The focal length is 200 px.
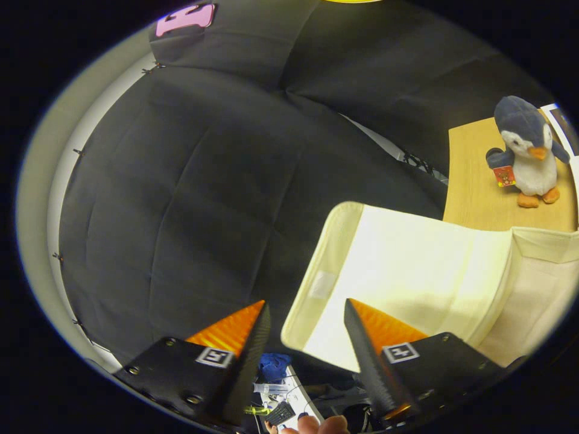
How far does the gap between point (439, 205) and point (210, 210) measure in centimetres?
111.5

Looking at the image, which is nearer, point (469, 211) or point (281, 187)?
point (469, 211)

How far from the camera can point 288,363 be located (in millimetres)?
726

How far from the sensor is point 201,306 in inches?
23.47

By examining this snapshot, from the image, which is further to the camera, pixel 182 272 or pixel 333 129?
pixel 333 129

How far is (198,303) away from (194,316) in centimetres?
6.9

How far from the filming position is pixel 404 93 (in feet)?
1.403

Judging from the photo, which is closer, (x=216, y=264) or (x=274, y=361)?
(x=216, y=264)

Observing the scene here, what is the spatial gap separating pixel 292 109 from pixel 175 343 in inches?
34.27

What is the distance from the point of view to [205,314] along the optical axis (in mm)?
595

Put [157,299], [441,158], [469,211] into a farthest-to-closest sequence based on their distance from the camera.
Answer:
1. [441,158]
2. [157,299]
3. [469,211]

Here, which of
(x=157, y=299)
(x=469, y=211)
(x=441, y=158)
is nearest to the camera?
(x=469, y=211)

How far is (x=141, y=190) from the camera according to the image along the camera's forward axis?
1.859 feet

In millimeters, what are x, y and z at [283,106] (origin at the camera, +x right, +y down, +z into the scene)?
(-36, -524, 698)

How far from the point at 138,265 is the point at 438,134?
4.053 feet

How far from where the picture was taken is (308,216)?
2.382 ft

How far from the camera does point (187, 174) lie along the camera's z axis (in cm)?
61.7

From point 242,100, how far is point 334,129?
41.1 centimetres

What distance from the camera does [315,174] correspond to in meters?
0.731

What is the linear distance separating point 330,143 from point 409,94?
1.305 feet

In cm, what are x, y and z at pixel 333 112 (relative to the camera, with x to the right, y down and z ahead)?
(18.3, -53.1, 74.2)

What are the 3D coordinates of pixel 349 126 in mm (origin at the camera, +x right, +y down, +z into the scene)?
(255, -464, 762)

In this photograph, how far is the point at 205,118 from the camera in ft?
2.071
